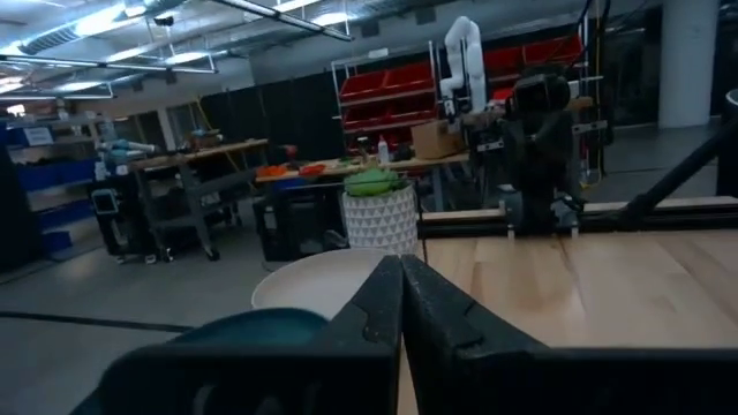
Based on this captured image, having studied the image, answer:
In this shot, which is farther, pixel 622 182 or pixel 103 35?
pixel 103 35

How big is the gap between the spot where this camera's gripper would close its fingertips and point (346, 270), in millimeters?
405

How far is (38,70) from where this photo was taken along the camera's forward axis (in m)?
4.908

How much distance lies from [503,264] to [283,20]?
16.379ft

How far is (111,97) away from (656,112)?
7354 millimetres

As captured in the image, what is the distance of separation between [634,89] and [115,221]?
6205 millimetres

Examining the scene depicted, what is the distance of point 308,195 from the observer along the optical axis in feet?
9.884

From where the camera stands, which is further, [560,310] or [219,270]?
[219,270]

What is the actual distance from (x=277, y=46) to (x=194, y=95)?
1341 mm

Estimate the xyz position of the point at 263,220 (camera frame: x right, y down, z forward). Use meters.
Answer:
(-0.954, 0.085, 3.290)

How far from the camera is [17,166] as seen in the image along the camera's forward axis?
4021mm

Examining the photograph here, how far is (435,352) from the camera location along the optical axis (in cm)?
7.0

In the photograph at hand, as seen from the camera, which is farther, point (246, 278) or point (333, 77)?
point (333, 77)

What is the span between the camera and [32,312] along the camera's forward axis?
289.3cm

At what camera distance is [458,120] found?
101.87 inches

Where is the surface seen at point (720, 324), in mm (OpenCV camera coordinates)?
(357, 116, 379)

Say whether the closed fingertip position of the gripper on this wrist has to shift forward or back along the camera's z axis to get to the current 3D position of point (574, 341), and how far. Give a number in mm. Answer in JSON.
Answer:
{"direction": "forward", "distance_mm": 276}

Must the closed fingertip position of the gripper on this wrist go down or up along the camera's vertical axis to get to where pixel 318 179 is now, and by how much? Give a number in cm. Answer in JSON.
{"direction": "up", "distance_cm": 26.9}

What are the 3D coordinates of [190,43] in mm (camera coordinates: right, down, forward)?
(-2453, -2275, 5018)

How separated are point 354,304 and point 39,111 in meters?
6.500

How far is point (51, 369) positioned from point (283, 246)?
1.663 meters

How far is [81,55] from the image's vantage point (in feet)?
16.084

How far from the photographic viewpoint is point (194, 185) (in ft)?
11.212

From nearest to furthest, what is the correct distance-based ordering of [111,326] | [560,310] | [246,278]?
[560,310] → [111,326] → [246,278]

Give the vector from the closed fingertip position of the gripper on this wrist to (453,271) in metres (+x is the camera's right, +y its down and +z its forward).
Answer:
(0.118, 0.076, 0.476)

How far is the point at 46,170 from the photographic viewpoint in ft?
13.906

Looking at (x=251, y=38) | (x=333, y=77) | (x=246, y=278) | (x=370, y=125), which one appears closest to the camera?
(x=246, y=278)
